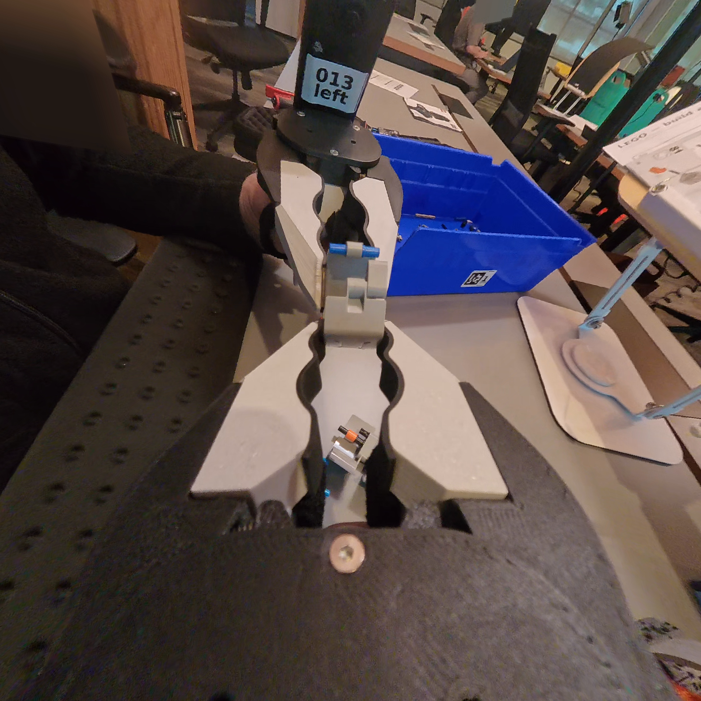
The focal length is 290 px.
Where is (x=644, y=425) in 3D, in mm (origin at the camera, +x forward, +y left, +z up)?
(347, -347, -89)

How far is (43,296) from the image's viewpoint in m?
0.17

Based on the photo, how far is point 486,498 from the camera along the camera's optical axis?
0.204ft

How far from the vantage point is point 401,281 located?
1.124 feet

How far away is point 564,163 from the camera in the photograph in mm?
2374

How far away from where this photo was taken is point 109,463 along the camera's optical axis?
177 mm

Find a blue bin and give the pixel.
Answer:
(474,227)

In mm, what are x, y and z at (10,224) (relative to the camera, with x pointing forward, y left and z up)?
(177, 205, 76)

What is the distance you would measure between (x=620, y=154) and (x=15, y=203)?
0.58 meters

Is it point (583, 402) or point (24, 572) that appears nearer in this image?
point (24, 572)

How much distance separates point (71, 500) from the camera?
163 millimetres

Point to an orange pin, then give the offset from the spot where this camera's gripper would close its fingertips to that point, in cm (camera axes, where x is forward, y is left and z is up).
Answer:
(351, 440), offset (8.3, 0.0, -8.7)

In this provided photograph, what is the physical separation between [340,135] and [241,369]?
195 millimetres

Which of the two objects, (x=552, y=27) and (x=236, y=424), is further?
(x=552, y=27)

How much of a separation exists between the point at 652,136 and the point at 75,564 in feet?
2.11

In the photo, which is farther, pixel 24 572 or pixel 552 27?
pixel 552 27

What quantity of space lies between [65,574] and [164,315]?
0.17 metres

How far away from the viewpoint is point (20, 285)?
6.39 inches

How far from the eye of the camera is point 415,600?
1.74 inches
